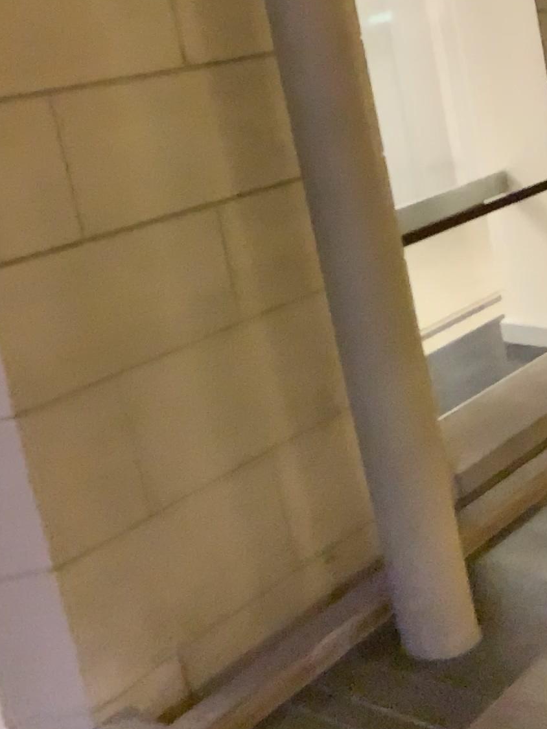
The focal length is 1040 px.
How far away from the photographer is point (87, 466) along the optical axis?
2.80 m

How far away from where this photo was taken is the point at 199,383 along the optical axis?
10.1ft

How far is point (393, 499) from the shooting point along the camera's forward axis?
2862 millimetres

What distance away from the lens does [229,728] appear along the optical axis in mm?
2742

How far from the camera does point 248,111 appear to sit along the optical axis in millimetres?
3172

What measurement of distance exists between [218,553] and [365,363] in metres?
0.77

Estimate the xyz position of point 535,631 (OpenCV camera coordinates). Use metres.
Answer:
(0.71, 0.72, 2.95)

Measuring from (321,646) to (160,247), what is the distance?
3.96 feet

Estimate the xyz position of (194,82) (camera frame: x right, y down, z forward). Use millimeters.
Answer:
(-233, -834, 3021)

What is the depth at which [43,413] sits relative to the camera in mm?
2702

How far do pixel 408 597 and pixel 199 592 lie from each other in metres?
0.60

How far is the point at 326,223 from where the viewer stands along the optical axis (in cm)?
267

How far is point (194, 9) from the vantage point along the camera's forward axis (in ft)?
9.87

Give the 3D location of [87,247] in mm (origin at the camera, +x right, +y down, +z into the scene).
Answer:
(-500, -314, 2779)

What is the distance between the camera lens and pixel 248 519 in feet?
10.6

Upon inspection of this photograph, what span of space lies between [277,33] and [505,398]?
2398 mm
